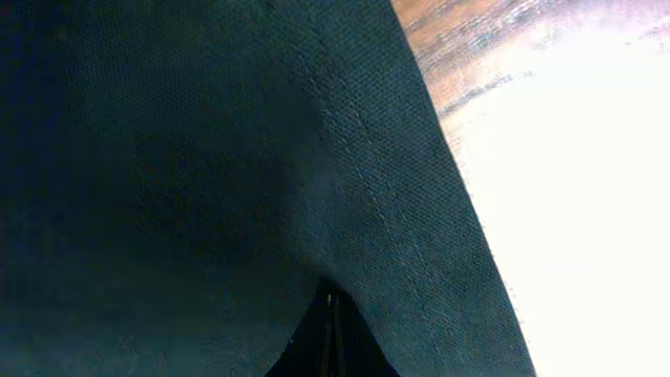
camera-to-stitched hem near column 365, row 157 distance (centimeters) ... 7.7
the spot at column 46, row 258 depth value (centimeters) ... 9.3
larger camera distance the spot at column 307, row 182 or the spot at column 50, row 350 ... spot at column 50, row 350
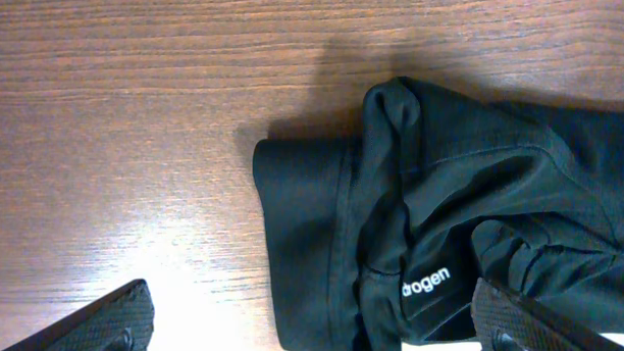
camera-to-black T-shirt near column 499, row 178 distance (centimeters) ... 19.2
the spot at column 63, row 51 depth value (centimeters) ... 20.8
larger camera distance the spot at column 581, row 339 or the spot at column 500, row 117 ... spot at column 500, row 117
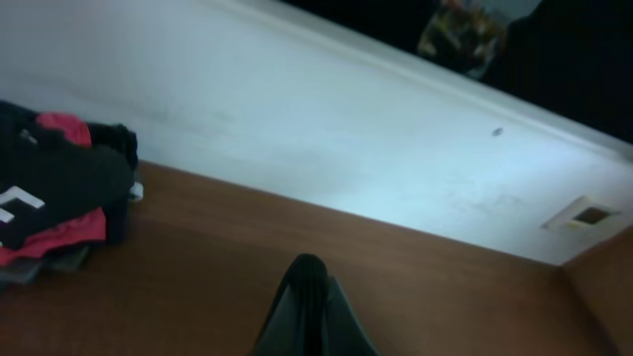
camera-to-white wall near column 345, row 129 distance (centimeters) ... 64.8
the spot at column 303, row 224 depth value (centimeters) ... 72.5
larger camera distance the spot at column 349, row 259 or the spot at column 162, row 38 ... spot at column 349, row 259
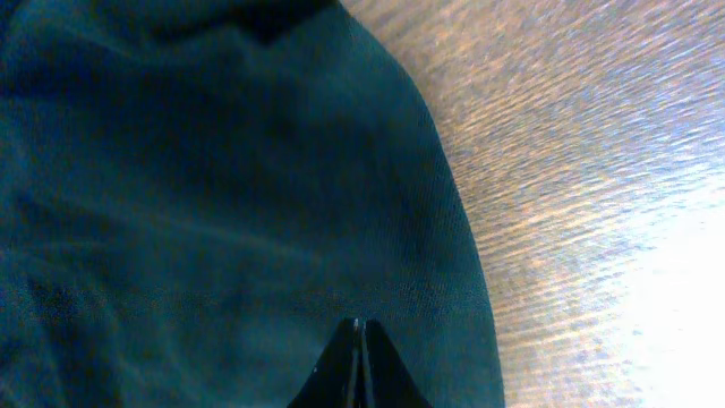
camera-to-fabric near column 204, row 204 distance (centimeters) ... 15.2
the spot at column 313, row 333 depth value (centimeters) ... 14.5
